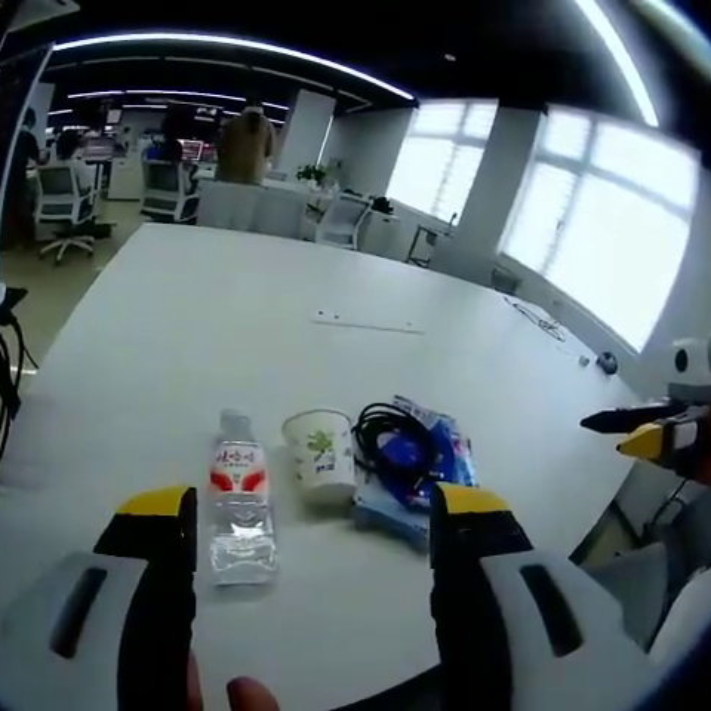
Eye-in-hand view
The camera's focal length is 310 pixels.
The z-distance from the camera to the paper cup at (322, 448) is 27.8 centimetres.
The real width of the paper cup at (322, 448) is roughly 5.5 centimetres.
